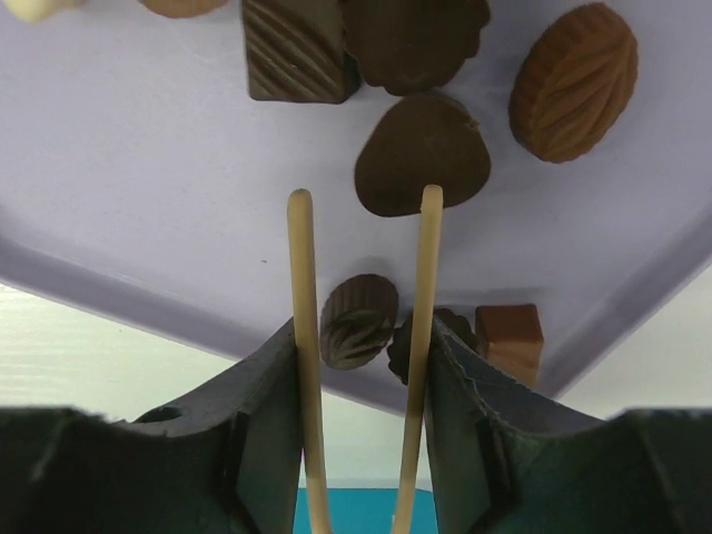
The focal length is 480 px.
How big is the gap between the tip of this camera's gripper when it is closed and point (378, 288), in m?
0.014

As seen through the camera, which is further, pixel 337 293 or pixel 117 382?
pixel 117 382

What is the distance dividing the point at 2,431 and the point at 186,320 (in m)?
0.141

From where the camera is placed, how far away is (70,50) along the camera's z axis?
122mm

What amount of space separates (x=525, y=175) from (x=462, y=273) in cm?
3.8

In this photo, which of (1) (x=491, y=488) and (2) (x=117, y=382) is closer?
(1) (x=491, y=488)

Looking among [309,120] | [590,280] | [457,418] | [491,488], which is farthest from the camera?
[590,280]

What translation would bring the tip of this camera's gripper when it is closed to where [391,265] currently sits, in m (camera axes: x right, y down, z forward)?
(0.009, -0.018, 0.007)

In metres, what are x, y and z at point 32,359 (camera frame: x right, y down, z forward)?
(-0.130, 0.037, 0.195)

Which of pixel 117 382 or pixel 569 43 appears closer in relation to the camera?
pixel 569 43

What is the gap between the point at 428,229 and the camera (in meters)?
0.110

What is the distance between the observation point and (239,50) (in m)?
0.120

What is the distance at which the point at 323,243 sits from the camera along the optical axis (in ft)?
0.501

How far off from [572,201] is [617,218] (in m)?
0.016

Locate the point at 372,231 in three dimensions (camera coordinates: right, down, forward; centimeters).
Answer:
(0.5, -1.1, 15.0)

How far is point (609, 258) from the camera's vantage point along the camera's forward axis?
151 millimetres

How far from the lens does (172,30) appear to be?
0.118 metres

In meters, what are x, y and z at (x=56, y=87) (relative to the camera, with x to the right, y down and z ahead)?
(-0.078, -0.047, 0.127)

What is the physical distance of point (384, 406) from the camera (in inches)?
7.16

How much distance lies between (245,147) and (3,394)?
0.550ft

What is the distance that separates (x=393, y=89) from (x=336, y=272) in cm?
6.8

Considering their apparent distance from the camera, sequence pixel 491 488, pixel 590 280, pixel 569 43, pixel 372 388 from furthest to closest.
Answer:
1. pixel 372 388
2. pixel 590 280
3. pixel 569 43
4. pixel 491 488

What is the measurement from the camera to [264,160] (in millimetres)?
137

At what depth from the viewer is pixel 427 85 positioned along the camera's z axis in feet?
0.349

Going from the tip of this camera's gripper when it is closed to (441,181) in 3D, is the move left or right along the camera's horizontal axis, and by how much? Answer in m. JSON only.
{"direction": "right", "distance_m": 0.018}

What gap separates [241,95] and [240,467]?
96 millimetres

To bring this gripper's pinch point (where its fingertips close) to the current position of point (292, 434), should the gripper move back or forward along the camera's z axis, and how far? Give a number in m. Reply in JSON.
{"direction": "back", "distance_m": 0.043}
